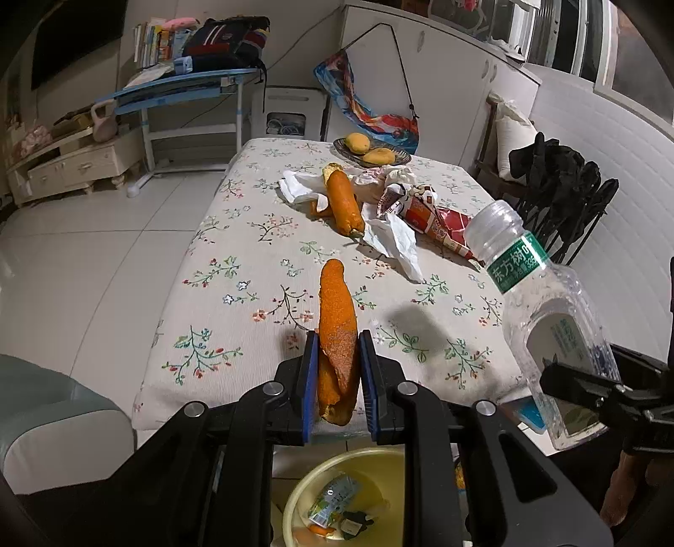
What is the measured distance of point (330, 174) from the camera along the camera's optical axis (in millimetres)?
285

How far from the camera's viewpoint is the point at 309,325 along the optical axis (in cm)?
18.8

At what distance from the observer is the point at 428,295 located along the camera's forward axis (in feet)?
0.760

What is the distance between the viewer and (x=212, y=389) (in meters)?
0.139

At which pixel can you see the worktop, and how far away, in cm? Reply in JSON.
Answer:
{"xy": [236, 303], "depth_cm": 19.0}

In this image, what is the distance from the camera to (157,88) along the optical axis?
69.6 centimetres

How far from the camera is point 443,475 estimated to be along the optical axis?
4.3 cm

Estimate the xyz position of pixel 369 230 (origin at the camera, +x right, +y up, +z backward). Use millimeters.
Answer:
(35, 45, -267)

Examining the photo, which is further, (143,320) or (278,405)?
(143,320)

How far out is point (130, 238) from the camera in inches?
31.99

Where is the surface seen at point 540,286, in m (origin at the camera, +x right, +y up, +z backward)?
(0.104, -0.007, -0.102)

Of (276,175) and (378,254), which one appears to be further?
(276,175)

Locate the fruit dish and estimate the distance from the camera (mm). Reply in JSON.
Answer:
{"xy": [373, 152], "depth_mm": 423}

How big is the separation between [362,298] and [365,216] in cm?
11.4

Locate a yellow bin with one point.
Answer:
(295,505)

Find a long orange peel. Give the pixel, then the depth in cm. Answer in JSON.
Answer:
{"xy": [336, 333], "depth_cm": 11.3}

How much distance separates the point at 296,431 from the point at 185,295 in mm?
165

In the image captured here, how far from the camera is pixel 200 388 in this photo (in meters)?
0.137

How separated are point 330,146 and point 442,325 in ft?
1.364

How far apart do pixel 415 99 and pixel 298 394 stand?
4.553 ft

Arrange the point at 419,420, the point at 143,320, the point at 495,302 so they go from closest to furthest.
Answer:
the point at 419,420 < the point at 495,302 < the point at 143,320
